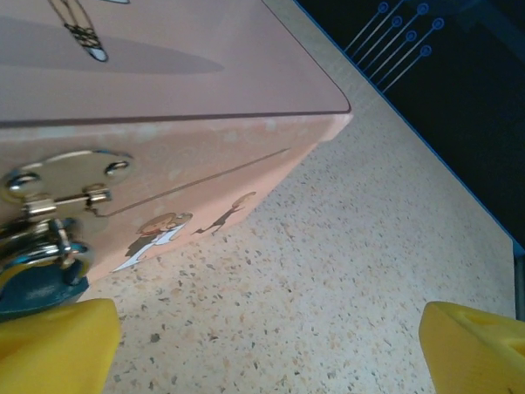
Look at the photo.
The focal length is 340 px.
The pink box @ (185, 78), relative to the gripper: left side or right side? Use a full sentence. In the photo, the pink box @ (185, 78) is found to the left of the gripper.
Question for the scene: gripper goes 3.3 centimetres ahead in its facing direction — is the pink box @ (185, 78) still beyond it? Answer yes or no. no
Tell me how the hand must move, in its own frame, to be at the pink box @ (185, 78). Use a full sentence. The hand-frame displacement from the fingertips to the pink box @ (185, 78) is 2.1 centimetres left, 6.0 centimetres up and 2.1 centimetres forward.
